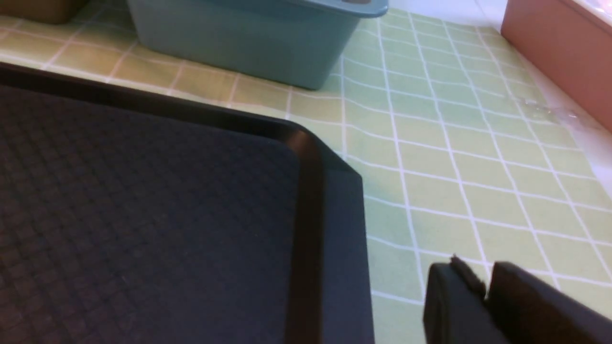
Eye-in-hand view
> Seen from the camera, which is farther off, the spot at pixel <78, 209> or the spot at pixel <106, 35>?
A: the spot at pixel <78, 209>
B: the spot at pixel <106, 35>
B
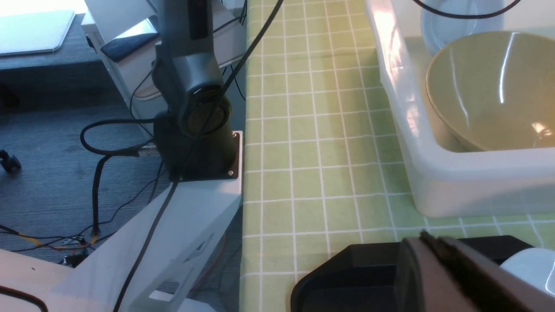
> Seen from the camera, which is farther off, the spot at pixel <110, 101> or the spot at pixel <448, 67>?
A: the spot at pixel <110, 101>
B: the spot at pixel <448, 67>
A
